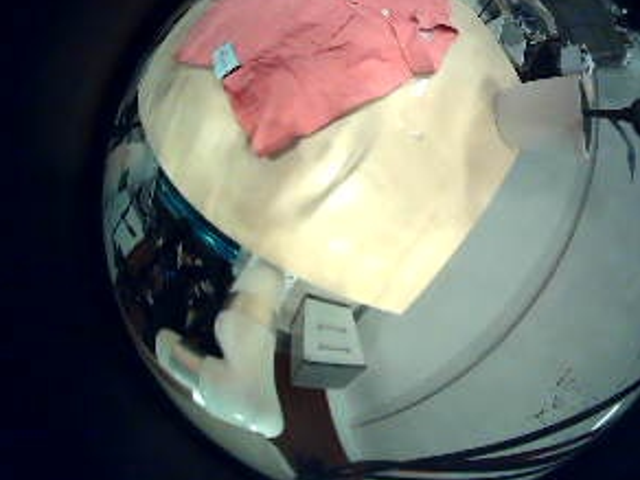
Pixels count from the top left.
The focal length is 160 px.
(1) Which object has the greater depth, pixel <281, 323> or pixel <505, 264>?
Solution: pixel <281, 323>
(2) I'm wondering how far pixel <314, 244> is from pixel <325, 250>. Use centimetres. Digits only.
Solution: 2.4
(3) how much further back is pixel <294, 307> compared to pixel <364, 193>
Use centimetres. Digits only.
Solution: 121.3
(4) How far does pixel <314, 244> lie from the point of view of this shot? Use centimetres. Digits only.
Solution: 31.8
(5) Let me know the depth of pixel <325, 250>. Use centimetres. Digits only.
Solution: 32.4
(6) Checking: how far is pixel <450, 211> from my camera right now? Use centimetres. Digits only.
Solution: 26.8
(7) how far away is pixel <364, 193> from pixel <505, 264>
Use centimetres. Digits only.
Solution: 74.1
